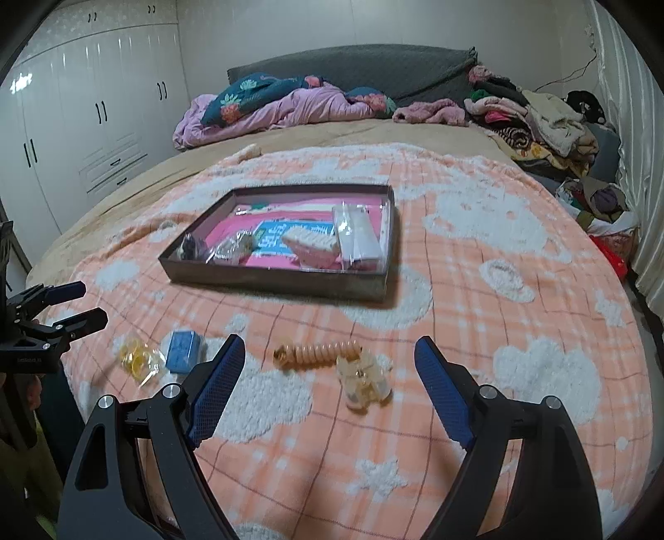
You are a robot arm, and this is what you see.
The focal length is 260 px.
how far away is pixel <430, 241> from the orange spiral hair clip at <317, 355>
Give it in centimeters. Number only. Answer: 21.7
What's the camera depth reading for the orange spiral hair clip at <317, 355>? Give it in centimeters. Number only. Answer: 20.7
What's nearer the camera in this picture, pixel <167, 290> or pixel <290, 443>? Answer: pixel <290, 443>
